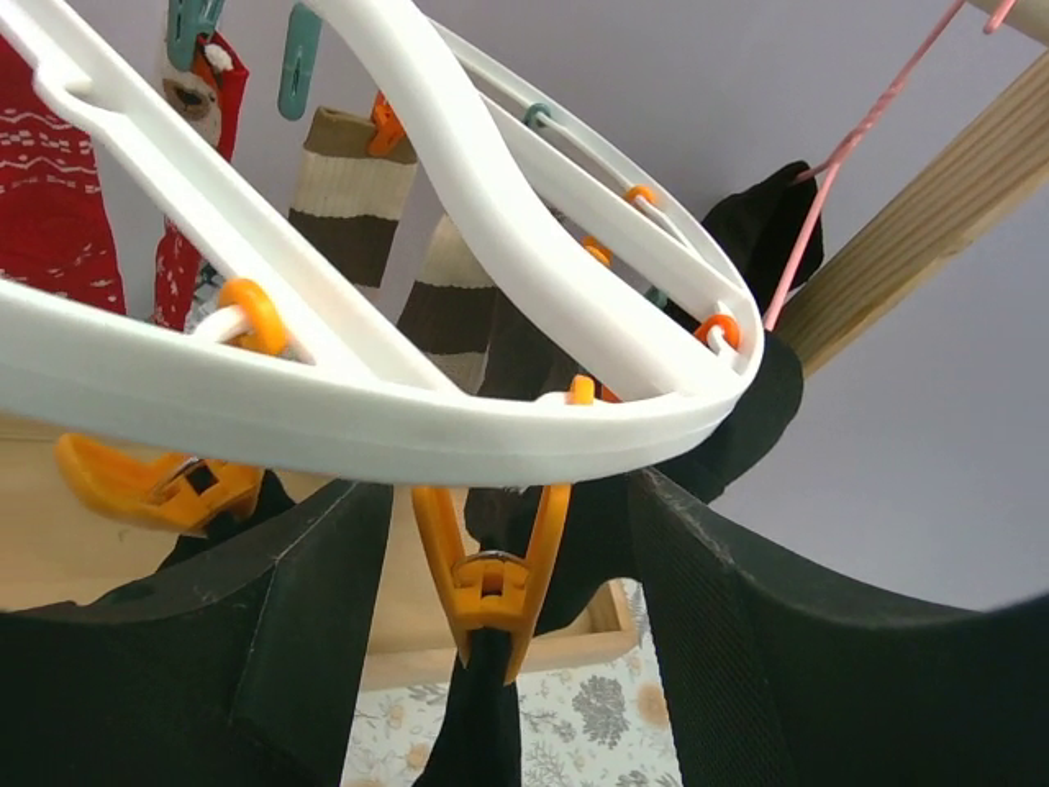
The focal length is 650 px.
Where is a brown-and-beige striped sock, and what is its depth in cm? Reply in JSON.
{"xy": [351, 192], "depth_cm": 39.7}
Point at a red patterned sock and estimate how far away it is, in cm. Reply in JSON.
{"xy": [56, 238], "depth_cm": 35.1}
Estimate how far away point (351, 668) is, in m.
0.118
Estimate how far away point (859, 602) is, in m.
0.070
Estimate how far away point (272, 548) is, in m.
0.093
